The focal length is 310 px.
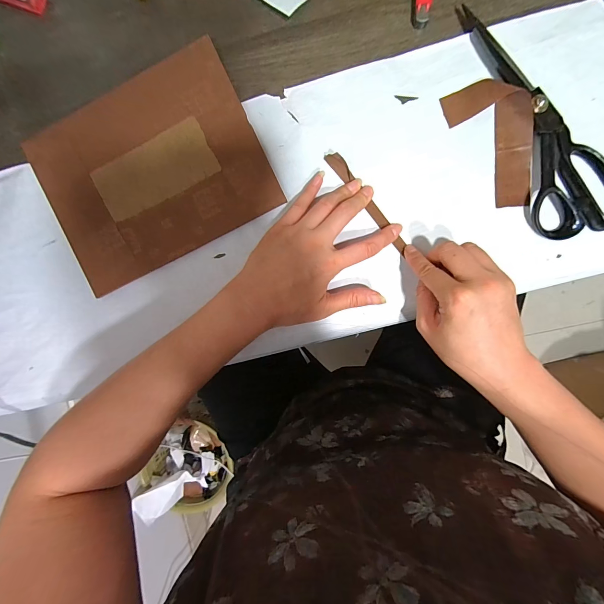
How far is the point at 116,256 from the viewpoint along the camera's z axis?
338 mm

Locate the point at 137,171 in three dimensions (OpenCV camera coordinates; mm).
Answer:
(-173, -137, 328)

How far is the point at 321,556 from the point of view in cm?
20.2

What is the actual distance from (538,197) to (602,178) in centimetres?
6.7

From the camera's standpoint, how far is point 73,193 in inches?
13.28

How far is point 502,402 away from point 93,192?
451 mm

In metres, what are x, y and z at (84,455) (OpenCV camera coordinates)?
(-0.171, 0.120, 0.245)

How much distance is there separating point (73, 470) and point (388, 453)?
0.839ft

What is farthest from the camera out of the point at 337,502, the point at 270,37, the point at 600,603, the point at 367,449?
the point at 270,37

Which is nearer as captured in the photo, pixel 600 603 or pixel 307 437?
pixel 600 603

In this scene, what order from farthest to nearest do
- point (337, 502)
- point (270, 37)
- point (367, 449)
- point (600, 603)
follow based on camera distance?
point (270, 37)
point (367, 449)
point (337, 502)
point (600, 603)

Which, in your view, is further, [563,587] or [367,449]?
[367,449]

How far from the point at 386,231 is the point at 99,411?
298 millimetres

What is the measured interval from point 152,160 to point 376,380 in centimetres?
38.6

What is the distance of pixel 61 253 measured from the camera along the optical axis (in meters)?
0.34

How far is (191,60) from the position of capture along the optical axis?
323 millimetres

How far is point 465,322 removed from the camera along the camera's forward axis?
0.818 ft

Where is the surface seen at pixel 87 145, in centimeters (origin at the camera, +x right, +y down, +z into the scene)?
(-22.9, -16.7, 33.3)

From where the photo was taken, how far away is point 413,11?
30.3 cm

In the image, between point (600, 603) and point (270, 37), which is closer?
point (600, 603)

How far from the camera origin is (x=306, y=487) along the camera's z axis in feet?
0.81

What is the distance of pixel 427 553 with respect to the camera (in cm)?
19.2

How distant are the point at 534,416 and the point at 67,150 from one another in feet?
1.71
